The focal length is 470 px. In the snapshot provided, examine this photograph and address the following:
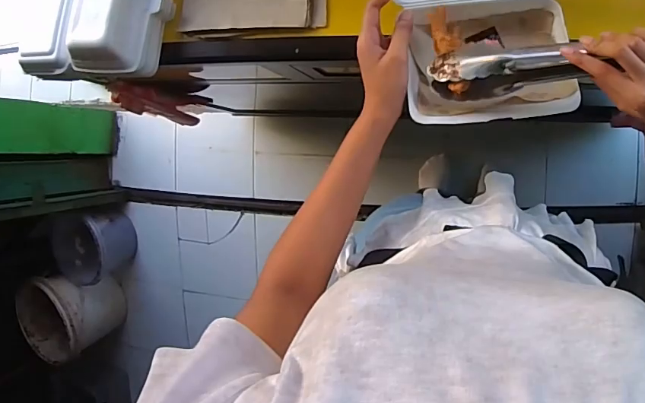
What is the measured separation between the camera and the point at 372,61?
447mm

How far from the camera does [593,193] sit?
119.7 cm

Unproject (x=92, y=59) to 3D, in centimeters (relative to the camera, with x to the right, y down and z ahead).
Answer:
(-31.3, -17.0, 55.0)

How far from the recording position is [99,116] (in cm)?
144.9

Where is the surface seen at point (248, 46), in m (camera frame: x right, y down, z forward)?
(-0.099, -0.193, 0.573)

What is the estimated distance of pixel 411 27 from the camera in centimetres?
45.2

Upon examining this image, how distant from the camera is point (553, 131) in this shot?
1.20m

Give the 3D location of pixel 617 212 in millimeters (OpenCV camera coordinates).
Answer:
(870, 60, 1208)

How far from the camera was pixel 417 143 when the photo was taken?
4.508 ft

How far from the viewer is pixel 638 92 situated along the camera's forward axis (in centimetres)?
32.4

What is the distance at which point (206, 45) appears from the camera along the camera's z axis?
1.931 ft

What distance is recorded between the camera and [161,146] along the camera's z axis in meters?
1.54
